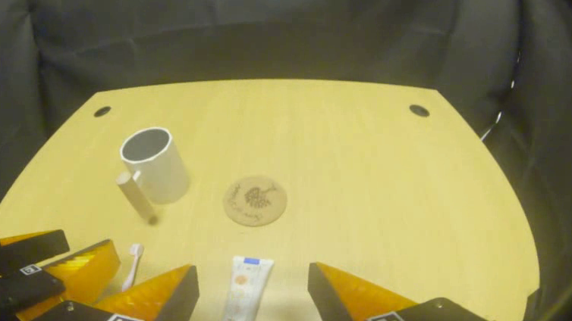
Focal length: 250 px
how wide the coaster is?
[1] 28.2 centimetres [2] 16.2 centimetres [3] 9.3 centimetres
[3] 9.3 centimetres
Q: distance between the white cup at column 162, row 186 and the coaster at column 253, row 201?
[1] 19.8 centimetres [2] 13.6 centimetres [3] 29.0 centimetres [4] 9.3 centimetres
[2] 13.6 centimetres
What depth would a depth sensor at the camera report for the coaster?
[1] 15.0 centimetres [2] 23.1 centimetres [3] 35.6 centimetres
[3] 35.6 centimetres
